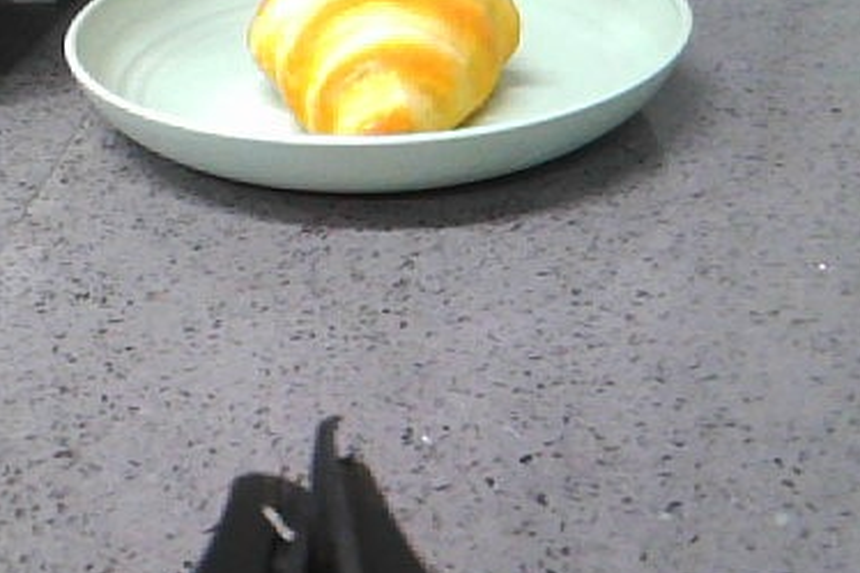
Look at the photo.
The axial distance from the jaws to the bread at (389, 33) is 8.7 inches.
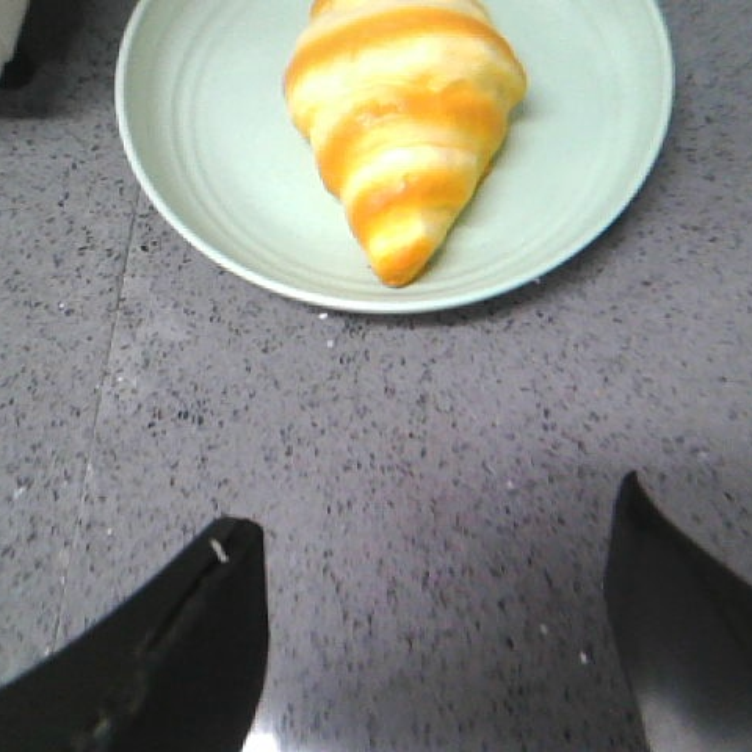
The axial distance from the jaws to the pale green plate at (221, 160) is 7.7 inches.
